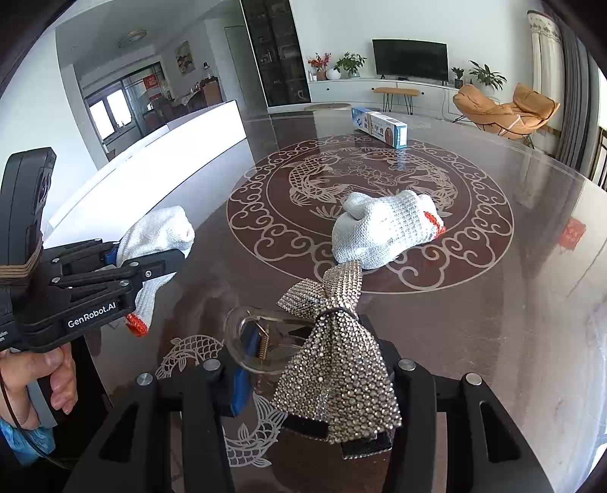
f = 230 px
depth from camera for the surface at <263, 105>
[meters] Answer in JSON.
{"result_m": 3.528}

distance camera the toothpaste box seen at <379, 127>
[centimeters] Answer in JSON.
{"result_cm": 32.5}

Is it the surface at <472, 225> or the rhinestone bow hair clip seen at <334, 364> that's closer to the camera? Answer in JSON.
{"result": "rhinestone bow hair clip seen at <334, 364>"}

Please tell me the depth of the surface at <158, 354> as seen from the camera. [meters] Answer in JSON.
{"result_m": 0.151}

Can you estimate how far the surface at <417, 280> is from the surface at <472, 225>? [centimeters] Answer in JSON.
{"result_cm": 9.6}

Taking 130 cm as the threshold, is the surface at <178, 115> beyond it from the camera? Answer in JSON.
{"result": true}

